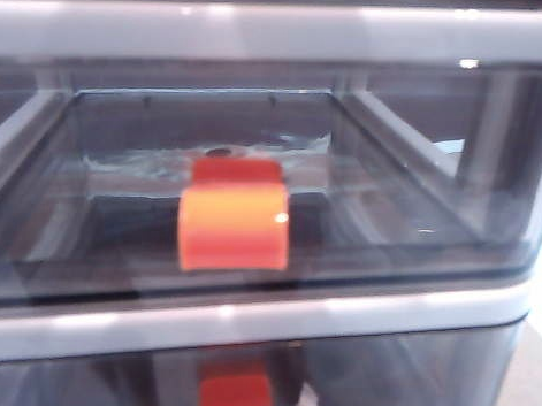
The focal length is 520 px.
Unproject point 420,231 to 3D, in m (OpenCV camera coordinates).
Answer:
(0.031, 0.006, 0.106)

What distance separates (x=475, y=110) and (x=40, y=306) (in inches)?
3.43

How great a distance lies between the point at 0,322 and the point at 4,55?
4.6cm

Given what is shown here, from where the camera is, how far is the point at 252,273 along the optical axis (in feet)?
0.33

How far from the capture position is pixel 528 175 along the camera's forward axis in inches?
4.02

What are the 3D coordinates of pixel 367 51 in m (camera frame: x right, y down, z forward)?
(0.016, -0.025, 0.086)

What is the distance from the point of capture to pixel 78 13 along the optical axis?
0.08m

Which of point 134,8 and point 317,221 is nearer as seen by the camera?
point 134,8

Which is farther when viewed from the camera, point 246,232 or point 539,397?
point 539,397

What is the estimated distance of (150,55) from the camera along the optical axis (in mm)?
81

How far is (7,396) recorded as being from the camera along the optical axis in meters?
0.10

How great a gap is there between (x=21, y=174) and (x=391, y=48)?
0.228ft

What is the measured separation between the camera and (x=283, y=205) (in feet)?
0.29

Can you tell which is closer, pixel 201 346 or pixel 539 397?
pixel 201 346

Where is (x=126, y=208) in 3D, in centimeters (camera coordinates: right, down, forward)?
(-2.7, 0.1, 9.9)

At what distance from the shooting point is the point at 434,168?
0.340ft

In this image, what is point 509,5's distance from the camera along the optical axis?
3.46 inches

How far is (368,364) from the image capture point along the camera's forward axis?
0.373 feet

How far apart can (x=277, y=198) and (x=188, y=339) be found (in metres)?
0.03

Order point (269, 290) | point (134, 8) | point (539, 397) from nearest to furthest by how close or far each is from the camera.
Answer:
point (134, 8)
point (269, 290)
point (539, 397)

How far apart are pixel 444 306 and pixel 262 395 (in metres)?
0.04

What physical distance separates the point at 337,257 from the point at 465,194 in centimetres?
2.9

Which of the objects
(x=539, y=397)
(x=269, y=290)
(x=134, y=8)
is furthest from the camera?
(x=539, y=397)
